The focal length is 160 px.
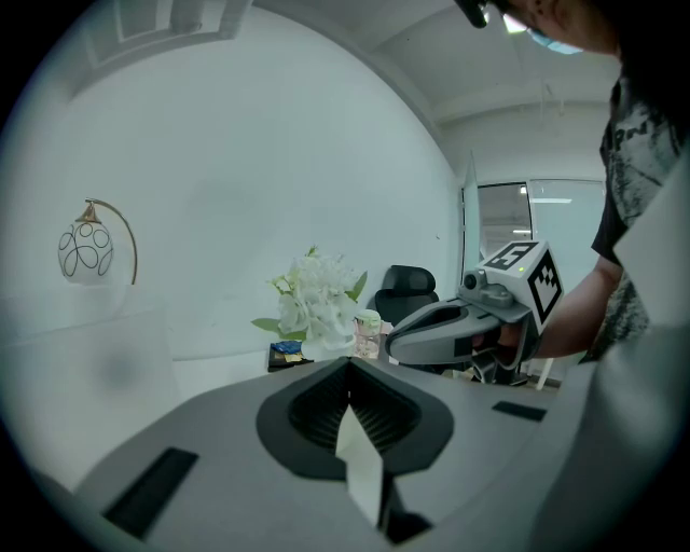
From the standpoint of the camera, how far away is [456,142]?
1.682 m

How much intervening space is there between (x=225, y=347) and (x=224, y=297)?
0.157 m

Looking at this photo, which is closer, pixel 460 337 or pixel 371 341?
pixel 460 337

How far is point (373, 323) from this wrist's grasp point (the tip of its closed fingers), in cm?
29.4

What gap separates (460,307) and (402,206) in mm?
920

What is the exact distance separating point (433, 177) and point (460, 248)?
1211 millimetres

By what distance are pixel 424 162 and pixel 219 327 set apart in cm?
167.9

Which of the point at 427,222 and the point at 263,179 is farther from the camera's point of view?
the point at 427,222

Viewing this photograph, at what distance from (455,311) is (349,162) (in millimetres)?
731

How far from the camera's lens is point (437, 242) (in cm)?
133.8

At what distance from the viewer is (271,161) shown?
1.427 feet

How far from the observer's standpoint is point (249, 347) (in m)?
0.448

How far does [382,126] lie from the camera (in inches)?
30.02

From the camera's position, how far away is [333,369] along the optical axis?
88 millimetres

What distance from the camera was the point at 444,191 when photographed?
1474mm

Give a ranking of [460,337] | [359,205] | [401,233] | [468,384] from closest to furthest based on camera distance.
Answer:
[468,384]
[460,337]
[359,205]
[401,233]

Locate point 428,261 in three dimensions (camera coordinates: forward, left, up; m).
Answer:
(1.233, -0.666, 0.121)

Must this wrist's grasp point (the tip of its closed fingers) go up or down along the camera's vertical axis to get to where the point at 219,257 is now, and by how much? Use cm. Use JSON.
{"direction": "up", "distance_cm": 10.6}

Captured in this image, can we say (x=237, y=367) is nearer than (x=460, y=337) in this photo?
No

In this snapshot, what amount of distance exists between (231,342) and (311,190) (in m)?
0.569

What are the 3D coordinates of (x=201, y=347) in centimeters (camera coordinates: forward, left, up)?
(35.4, 41.7, -20.6)

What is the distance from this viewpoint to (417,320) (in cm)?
17.0

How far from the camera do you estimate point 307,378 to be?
0.075m

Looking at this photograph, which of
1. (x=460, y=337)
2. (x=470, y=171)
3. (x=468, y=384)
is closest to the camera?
(x=468, y=384)

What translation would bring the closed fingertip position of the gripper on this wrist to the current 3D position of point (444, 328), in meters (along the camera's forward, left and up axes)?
(0.026, -0.085, 0.004)

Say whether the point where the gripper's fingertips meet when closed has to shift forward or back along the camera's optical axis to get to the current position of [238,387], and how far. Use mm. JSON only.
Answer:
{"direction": "back", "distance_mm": 51}

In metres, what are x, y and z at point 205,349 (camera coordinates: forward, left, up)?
(0.362, 0.409, -0.214)
